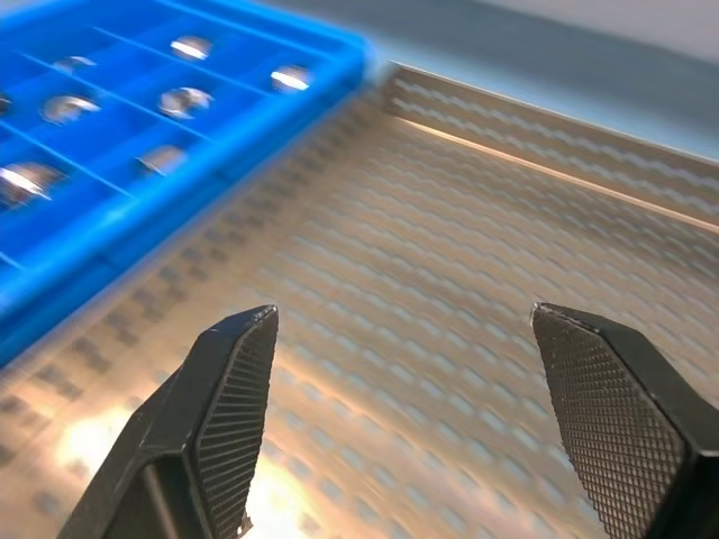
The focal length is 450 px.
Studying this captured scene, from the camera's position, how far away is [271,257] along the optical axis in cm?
26.6

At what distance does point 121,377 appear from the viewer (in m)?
0.212

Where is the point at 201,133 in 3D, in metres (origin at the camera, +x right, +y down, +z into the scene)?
(-0.104, -0.093, 0.305)

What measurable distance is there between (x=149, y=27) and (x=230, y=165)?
22.0 centimetres

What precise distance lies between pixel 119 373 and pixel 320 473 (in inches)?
4.24

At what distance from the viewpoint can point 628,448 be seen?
67mm

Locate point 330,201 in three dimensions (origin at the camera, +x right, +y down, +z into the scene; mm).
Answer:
(-15, -44, 298)

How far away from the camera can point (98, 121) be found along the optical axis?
1.016 ft

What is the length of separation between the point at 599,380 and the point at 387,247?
0.676 ft

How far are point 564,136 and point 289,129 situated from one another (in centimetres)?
19.7

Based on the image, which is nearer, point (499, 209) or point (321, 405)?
point (321, 405)

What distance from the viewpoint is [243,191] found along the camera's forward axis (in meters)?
0.293

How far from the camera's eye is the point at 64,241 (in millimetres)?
209

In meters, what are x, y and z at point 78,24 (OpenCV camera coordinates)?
(-0.240, -0.213, 0.384)

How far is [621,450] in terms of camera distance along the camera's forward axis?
69mm

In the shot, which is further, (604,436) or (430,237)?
(430,237)

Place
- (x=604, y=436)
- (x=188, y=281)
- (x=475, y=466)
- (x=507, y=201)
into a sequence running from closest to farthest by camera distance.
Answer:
(x=604, y=436)
(x=475, y=466)
(x=188, y=281)
(x=507, y=201)

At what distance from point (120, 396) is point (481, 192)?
0.819 ft

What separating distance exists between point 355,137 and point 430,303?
0.151m

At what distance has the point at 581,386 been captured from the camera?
0.082 metres

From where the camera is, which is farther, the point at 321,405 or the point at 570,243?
the point at 570,243

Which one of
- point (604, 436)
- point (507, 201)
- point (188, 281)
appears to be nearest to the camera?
point (604, 436)

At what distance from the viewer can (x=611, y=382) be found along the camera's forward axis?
72mm
